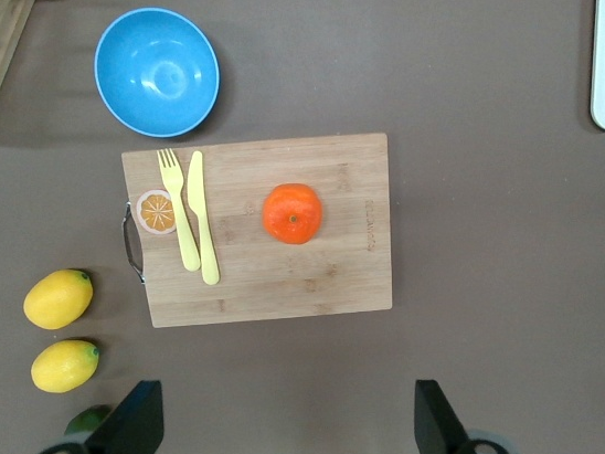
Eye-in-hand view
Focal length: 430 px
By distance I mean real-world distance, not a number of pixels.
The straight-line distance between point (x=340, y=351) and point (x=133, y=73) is four hundred fifty-three millimetres.
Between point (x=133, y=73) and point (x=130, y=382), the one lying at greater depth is point (x=130, y=382).
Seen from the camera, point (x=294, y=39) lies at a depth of five hundred sixteen millimetres.
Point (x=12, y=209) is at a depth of five hundred sixty-four millimetres.
